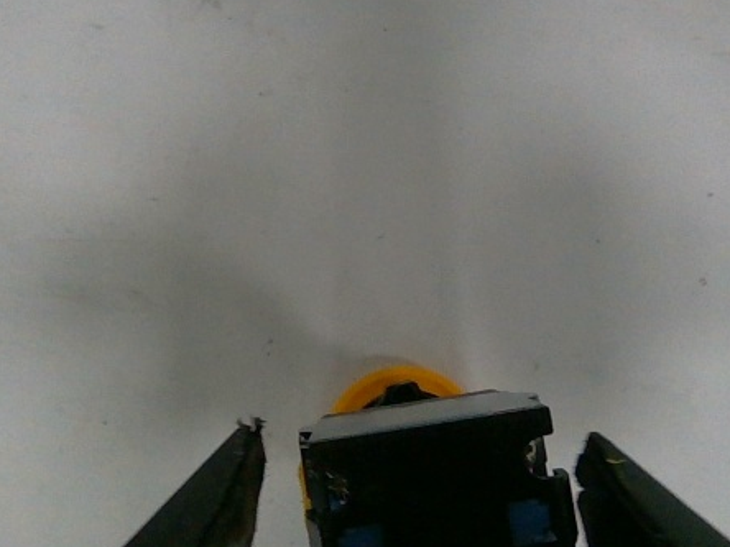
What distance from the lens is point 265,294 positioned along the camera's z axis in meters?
0.16

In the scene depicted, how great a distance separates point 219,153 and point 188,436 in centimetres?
7.0

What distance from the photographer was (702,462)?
0.16 metres

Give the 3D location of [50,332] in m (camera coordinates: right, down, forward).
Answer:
(-0.077, 0.014, 0.158)

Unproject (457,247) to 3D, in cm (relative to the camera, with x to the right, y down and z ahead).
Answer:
(2.3, -0.7, 16.4)

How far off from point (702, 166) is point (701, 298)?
34 mm

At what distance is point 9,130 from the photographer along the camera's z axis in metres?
0.16

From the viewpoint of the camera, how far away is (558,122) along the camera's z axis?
16.9cm

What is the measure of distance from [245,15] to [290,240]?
6.0 cm

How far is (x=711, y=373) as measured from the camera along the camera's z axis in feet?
0.54

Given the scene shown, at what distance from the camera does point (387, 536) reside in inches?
3.30

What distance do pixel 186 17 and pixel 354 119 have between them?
0.167 ft

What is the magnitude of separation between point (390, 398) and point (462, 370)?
0.02m

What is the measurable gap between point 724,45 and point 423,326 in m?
0.11

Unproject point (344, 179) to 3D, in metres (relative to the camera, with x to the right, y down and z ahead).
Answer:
(-0.005, -0.023, 0.165)

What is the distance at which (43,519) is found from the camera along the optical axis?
15.3 centimetres

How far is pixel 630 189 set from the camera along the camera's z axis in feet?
0.55

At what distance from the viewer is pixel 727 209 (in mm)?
169
